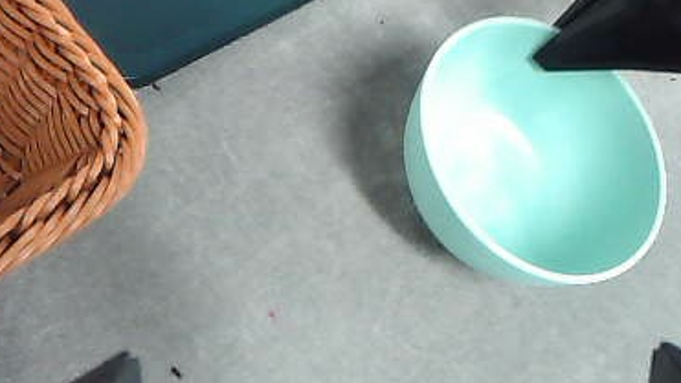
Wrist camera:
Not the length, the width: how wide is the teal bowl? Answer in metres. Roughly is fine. 0.12
